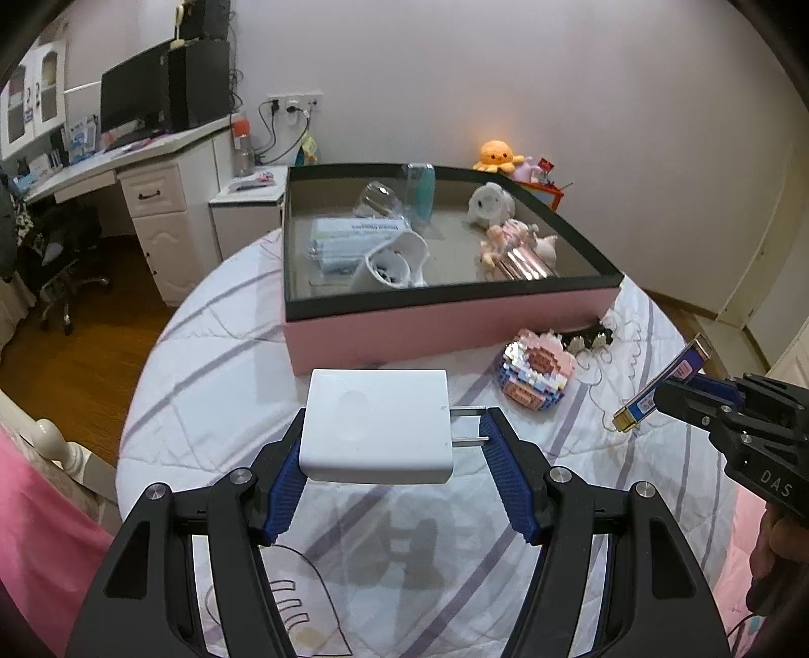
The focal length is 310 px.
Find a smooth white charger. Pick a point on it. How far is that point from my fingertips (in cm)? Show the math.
Where the fingertips would meet: pixel (396, 414), depth ≈ 13.1 cm
Smooth white charger: pixel (377, 425), depth ≈ 9.6 cm
Forward = object depth - fingertip depth = 9.6 - 13.1 = -3.5 cm
Right of the fingertips ≈ -0.6 cm
Down from the fingertips ≈ -0.5 cm
Total distance = sqrt(forward^2 + right^2 + down^2) = sqrt((-3.5)^2 + (-0.6)^2 + (-0.5)^2) = 3.6 cm
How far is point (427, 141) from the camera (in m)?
1.17
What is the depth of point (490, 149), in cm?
105.1
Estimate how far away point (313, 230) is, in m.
0.24
